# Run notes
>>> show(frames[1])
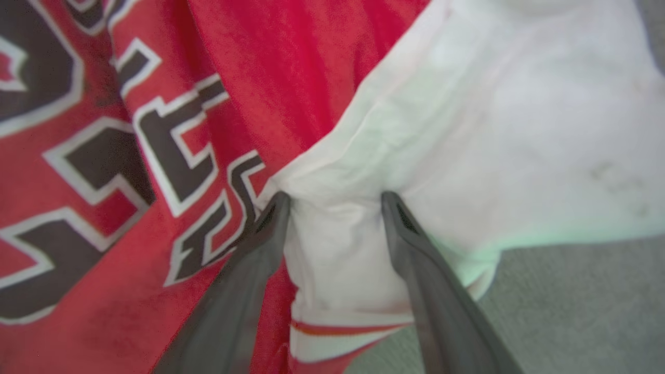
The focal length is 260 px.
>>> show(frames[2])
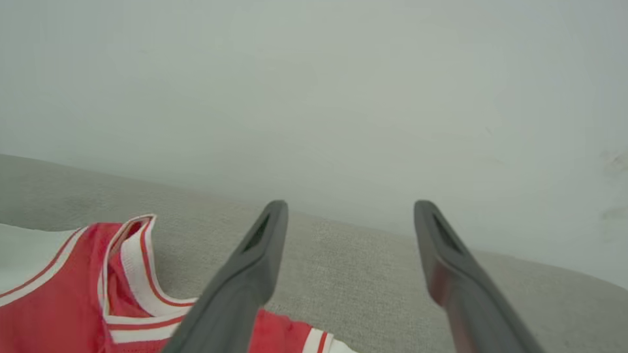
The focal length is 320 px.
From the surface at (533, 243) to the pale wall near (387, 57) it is 16.4 in.
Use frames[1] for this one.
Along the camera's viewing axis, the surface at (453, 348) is 2.2 in out.
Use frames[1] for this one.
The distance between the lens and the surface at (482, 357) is 2.0 in.
